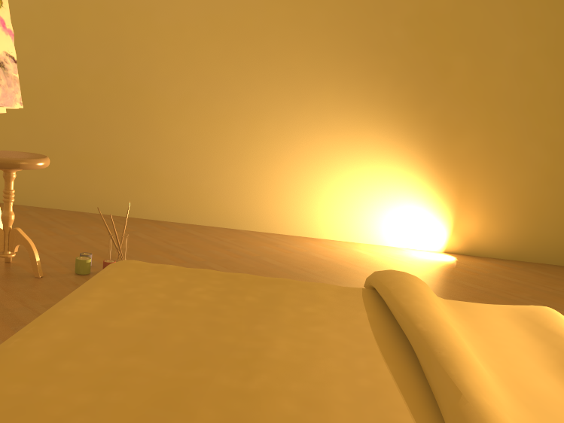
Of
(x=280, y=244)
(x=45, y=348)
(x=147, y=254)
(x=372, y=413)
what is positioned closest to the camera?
(x=372, y=413)

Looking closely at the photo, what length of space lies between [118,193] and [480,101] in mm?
2544

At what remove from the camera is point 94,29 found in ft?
14.8

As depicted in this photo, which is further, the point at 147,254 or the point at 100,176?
the point at 100,176

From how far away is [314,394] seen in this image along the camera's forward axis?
1.10m

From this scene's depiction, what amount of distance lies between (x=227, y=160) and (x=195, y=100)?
47 centimetres

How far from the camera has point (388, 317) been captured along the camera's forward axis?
5.13 feet

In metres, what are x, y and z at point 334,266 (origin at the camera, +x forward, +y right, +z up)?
(3.85, 0.30, -0.32)

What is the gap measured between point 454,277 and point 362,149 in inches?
43.8

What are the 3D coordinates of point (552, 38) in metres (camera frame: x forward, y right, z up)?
(4.35, 1.73, 1.11)

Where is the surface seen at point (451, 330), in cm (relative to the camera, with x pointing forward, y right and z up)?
(132, 33, -23)

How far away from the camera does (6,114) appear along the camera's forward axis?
183 inches

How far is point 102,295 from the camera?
1.49 m

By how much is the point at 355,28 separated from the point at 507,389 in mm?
3553

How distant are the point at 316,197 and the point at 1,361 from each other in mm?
3606

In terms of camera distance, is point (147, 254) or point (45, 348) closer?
point (45, 348)

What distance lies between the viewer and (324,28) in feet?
14.5

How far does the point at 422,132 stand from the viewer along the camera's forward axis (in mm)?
4494

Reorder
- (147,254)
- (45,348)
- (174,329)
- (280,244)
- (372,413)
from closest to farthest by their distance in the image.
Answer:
(372,413)
(45,348)
(174,329)
(147,254)
(280,244)

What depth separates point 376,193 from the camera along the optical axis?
15.0ft

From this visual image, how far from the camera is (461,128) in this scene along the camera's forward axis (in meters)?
4.47

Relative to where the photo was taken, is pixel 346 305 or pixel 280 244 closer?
pixel 346 305

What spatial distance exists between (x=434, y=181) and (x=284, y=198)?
1.02 meters
